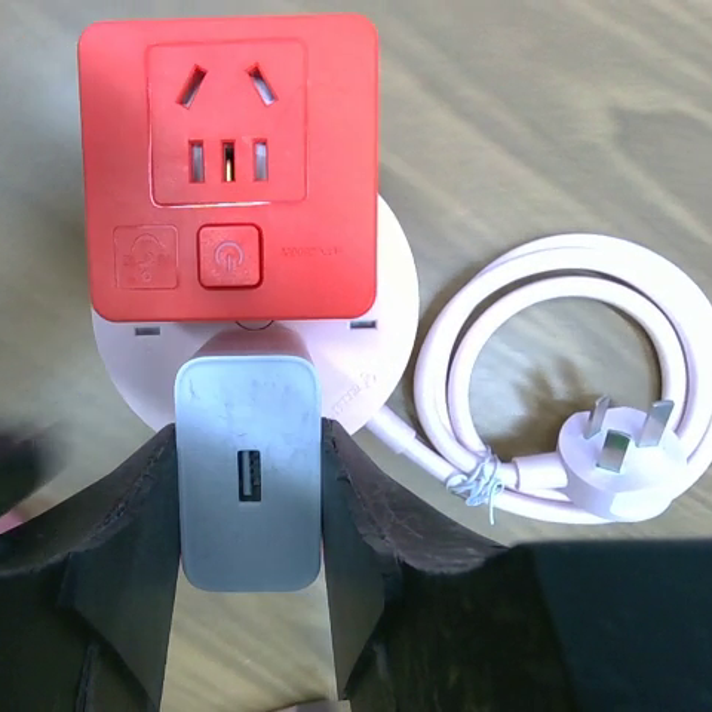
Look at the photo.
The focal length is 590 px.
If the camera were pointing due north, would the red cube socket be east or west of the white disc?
west
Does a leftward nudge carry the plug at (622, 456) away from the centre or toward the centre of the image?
toward the centre
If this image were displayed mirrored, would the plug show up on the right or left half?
left
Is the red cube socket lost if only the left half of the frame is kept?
no
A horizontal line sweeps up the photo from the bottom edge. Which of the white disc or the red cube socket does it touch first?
the white disc
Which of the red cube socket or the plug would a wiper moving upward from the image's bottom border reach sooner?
the plug
